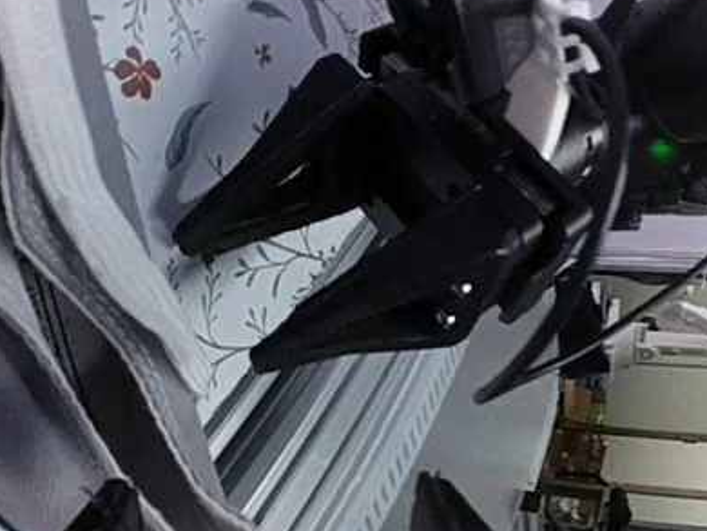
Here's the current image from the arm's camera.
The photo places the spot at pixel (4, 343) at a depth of 3.7 inches.
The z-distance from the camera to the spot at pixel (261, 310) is 9.6 inches.
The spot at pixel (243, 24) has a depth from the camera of 8.8 inches.
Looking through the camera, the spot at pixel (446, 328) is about 7.9 inches away.
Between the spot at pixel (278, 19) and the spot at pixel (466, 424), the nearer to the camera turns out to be the spot at pixel (278, 19).
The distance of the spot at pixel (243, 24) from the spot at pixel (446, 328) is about 5.4 inches.
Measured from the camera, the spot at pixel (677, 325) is 48.7 inches away.
